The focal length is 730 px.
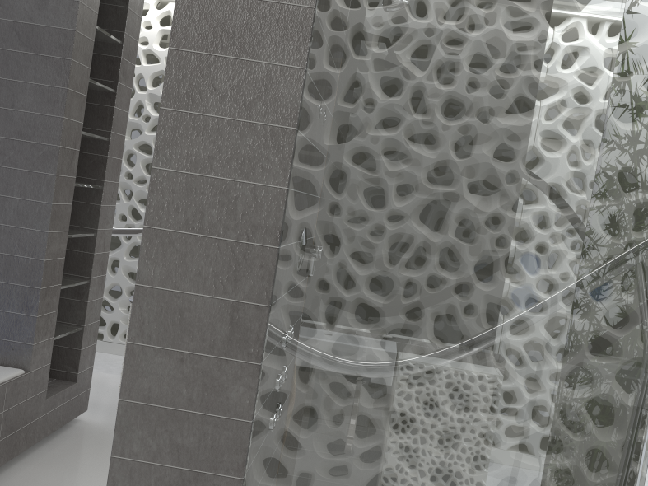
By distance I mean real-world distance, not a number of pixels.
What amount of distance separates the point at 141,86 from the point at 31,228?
442 centimetres

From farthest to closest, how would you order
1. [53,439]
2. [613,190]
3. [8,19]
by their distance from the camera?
[53,439], [8,19], [613,190]

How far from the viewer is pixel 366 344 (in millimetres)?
1629

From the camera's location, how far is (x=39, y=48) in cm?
342

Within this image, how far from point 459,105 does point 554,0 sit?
30cm

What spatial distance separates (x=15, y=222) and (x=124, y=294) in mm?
3093

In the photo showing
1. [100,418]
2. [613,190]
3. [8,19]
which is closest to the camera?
[613,190]

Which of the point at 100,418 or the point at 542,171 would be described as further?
the point at 100,418

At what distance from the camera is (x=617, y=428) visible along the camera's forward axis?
1588 millimetres

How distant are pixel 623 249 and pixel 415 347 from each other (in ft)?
1.65

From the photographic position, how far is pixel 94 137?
389cm

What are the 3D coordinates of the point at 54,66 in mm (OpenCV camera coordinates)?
(-1232, -809, 3412)

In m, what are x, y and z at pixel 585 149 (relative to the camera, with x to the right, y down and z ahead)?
(0.57, -0.20, 1.57)

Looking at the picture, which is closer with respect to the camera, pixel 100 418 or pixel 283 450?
pixel 283 450

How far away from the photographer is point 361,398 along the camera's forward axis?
1635mm

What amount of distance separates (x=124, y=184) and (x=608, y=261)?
546 cm

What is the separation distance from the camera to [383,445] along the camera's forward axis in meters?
1.63

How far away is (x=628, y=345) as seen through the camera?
1579mm

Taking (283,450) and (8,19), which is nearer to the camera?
(283,450)

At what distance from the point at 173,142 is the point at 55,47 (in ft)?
6.84

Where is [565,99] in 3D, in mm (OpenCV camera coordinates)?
(525, -312, 1572)

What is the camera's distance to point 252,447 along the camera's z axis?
1661 millimetres

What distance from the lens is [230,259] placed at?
1.65 m
